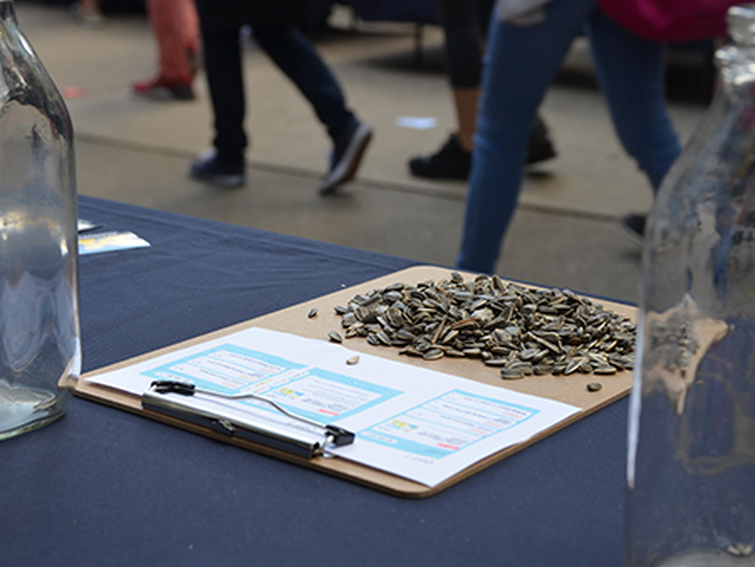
Measured along its longest side, the printed form at (354, 401) is about twenty-five centimetres.
The distance from the camera to the printed form at (354, 401) is seventy-nine centimetres.
In real life, the wooden clipboard is about thirty centimetres long.
